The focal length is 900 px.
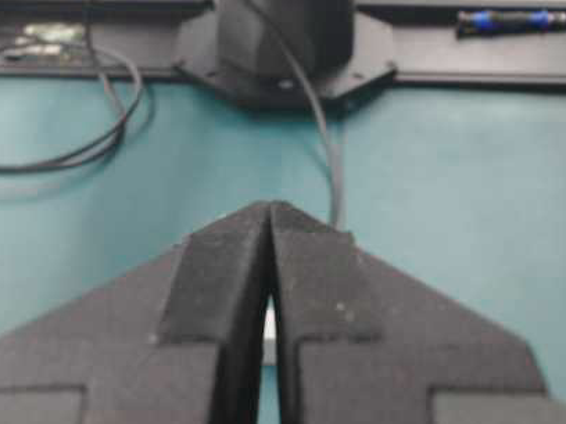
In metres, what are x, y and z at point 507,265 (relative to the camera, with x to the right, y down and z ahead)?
(0.123, 0.029, 0.494)

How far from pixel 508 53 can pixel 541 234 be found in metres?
0.227

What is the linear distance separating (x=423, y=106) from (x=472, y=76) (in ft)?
0.146

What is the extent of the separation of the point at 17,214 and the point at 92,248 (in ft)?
0.200

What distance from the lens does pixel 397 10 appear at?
0.744m

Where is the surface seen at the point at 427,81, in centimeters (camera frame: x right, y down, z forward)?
(10.6, -9.6, 66.0)

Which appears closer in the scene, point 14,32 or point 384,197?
point 384,197

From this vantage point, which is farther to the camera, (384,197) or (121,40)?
(121,40)

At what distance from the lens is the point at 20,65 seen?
2.282 feet

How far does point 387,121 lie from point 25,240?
25.9cm

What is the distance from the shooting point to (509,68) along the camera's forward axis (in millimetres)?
676

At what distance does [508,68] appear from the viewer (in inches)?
26.63

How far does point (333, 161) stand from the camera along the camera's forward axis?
1.858 ft

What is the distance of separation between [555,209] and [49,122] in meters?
0.347

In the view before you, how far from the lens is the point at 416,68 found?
2.210 feet

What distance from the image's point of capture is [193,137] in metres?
0.623

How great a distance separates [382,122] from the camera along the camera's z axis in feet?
2.062

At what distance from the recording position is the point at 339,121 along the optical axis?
62.8 cm

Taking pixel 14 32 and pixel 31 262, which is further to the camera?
pixel 14 32

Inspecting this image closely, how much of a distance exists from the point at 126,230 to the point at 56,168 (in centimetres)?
7.6

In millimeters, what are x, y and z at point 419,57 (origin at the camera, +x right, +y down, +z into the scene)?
(104, -118, 690)
